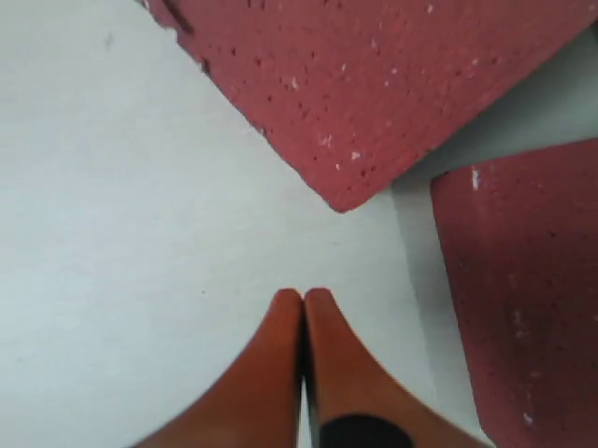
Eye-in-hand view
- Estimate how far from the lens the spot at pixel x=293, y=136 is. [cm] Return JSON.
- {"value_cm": 16.3}
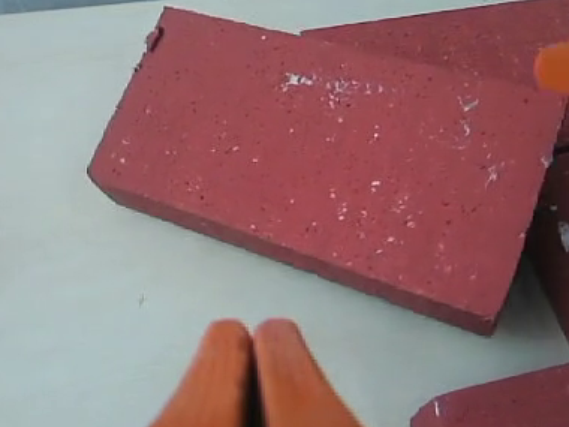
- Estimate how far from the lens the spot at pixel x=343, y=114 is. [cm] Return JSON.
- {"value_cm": 41.3}
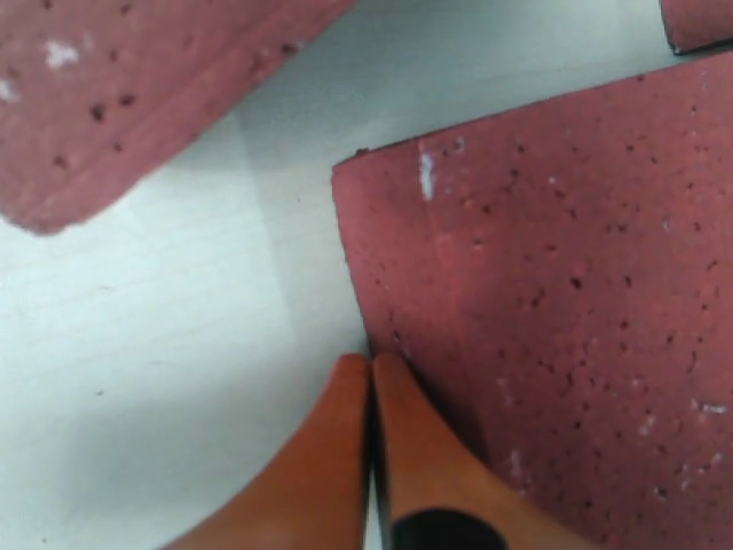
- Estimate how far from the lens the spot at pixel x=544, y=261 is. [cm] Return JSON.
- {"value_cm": 9.3}
